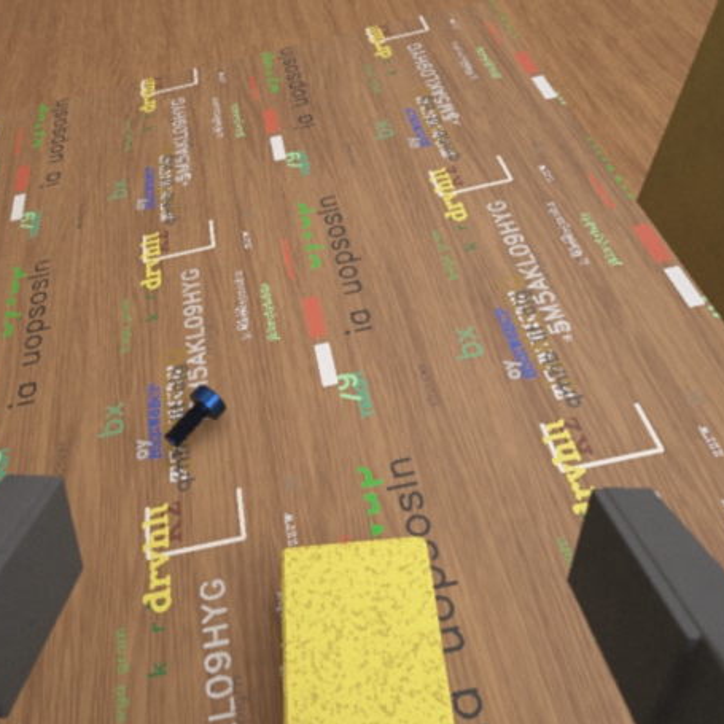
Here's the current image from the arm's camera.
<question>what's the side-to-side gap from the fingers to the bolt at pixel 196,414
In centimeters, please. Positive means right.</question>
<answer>-7.7</answer>
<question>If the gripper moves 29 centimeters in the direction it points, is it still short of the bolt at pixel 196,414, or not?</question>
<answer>no</answer>
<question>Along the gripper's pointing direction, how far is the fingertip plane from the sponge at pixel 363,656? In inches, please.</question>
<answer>3.2</answer>
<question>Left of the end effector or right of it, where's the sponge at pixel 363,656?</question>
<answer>right</answer>
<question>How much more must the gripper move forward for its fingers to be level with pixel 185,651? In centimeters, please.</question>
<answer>11.0</answer>
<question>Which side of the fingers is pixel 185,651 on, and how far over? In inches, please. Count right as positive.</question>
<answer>-2.7</answer>
